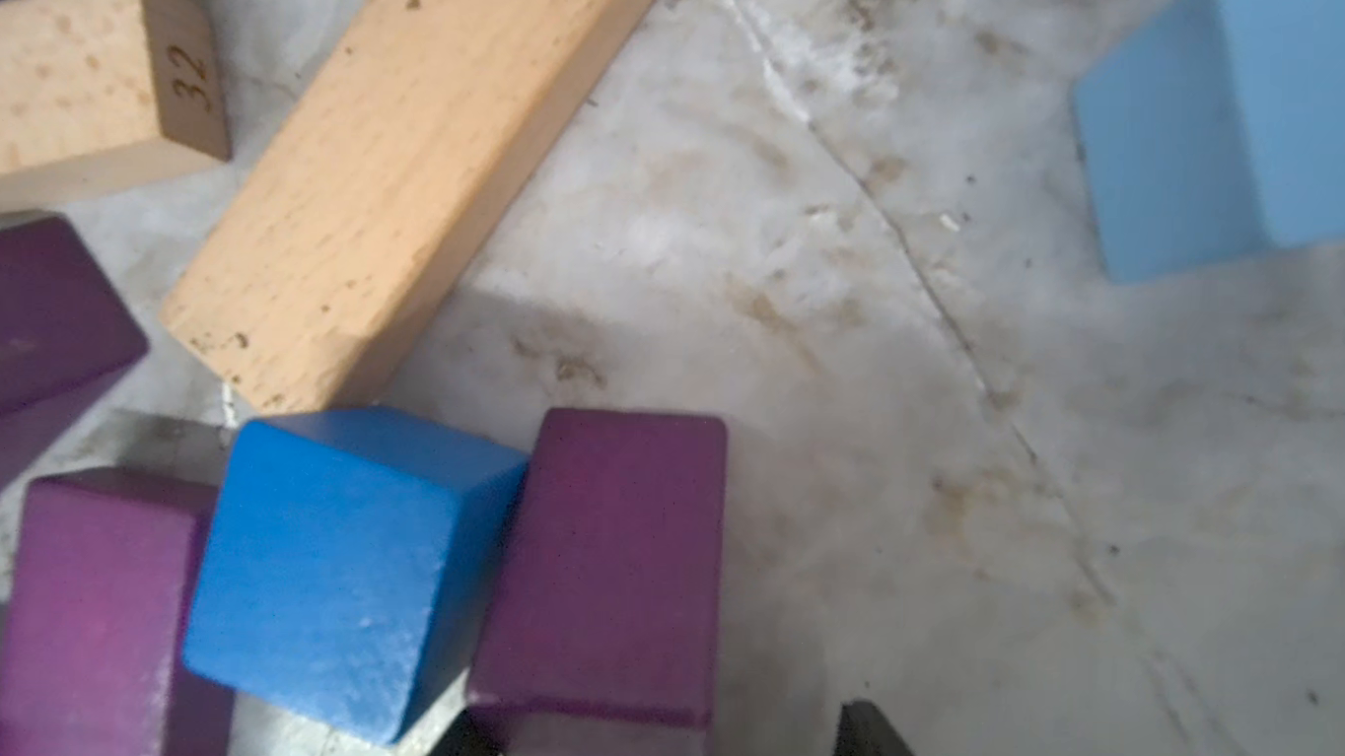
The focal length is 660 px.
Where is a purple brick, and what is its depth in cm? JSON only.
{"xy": [594, 664], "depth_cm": 7.8}
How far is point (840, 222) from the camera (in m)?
0.102
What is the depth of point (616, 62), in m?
0.106
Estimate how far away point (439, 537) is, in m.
0.077
